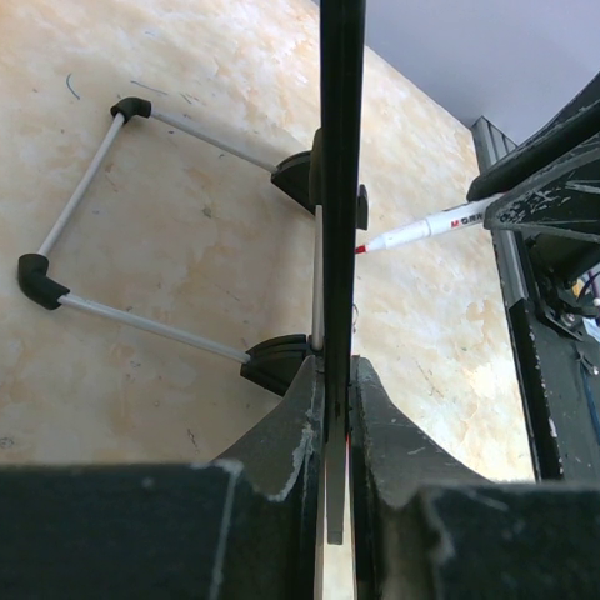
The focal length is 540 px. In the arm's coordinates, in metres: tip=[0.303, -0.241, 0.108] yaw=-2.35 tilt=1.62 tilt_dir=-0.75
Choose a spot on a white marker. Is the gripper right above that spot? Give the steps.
White marker: pixel (463, 215)
Going straight down, the gripper lands at: (200, 502)
Offset right in the picture ≈ 0.059 m
Offset up in the picture ≈ 0.101 m
Picture right, in the arm's axes = (cos(yaw), sin(yaw)) = (cos(-2.35), sin(-2.35)) = (-0.703, -0.711)
Picture up, in the arm's axes = (-sin(yaw), cos(yaw)) = (0.711, -0.703)
Move = offset right * picture right + offset up * picture up = 0.059 * (-0.703, -0.711) + 0.101 * (0.711, -0.703) = (0.030, -0.113) m
Goal = tip + move = (0.303, -0.241) + (0.030, -0.113) = (0.333, -0.354) m
Distance to move = sqrt(0.030^2 + (-0.113)^2) = 0.117 m
Lined up (within 0.02 m)? 0.117 >= 0.02, so no
